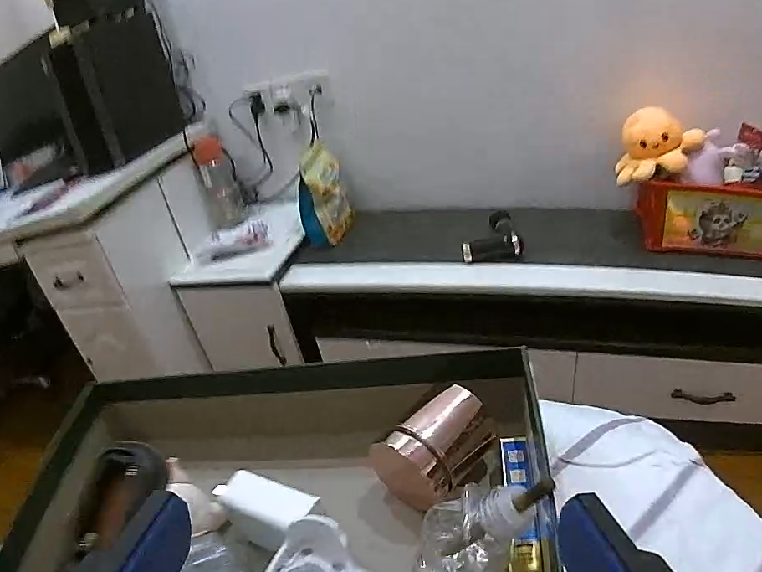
> i need the depth for the rose-gold cylinder at (429,454)
In inches, please. Round it.
9
> Does the width of the rose-gold cylinder at (429,454) exceed 0.8 inches? Answer yes or no.
Yes
> what depth is the red box at (731,219) at
In inches, please. Round it.
33
